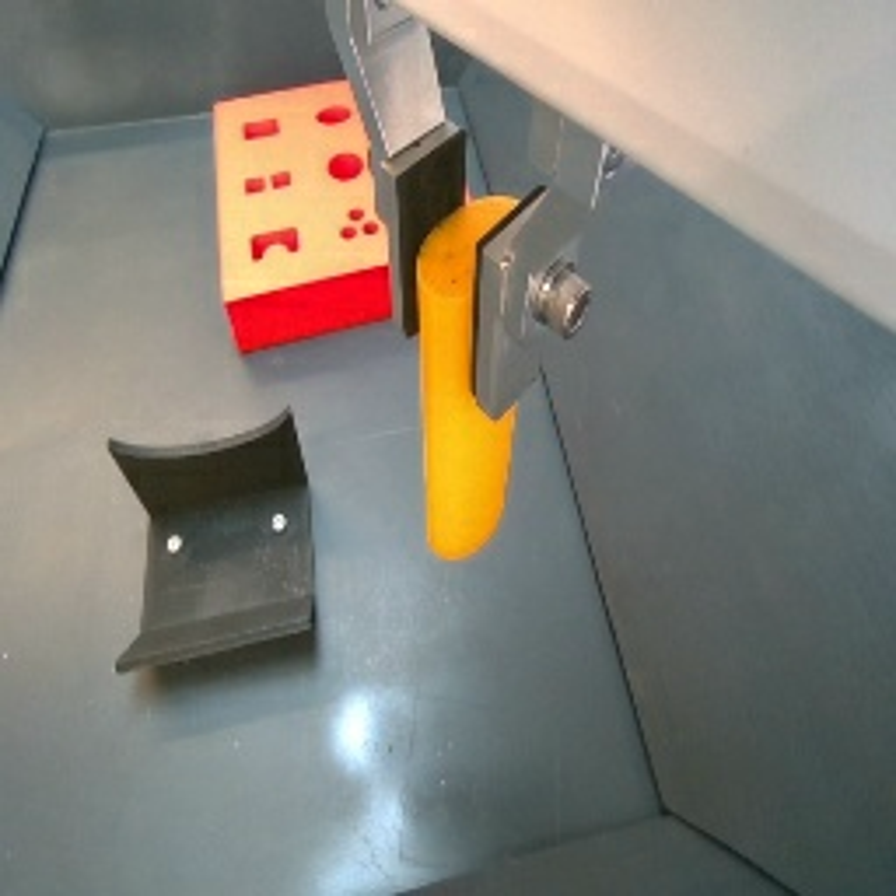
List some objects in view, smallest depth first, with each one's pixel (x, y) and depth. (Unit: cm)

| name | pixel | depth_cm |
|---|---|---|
| black plastic bracket | [229, 544] | 40.1 |
| red wooden block | [302, 243] | 47.9 |

